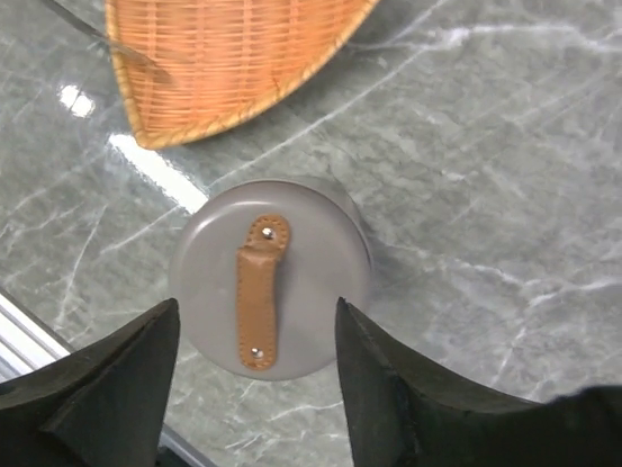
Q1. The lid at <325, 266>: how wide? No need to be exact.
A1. 10 centimetres.

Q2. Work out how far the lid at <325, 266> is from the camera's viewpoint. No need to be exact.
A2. 21 centimetres.

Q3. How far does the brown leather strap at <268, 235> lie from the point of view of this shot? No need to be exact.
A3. 21 centimetres.

